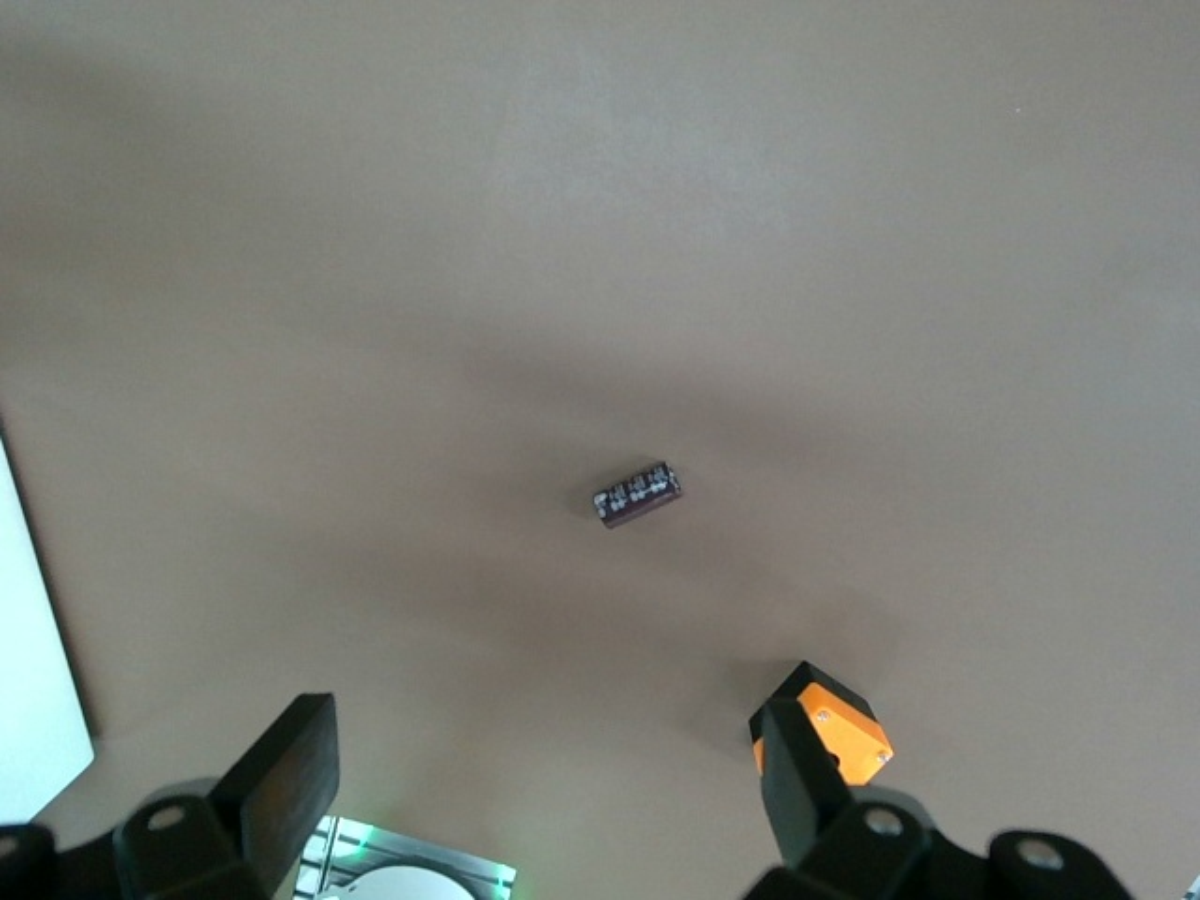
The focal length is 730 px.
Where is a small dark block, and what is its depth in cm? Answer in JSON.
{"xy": [640, 495], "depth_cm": 53.7}
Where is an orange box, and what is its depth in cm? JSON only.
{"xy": [844, 737], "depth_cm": 54.1}
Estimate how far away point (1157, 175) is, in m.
0.48
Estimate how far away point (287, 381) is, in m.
0.55
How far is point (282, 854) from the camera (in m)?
0.12
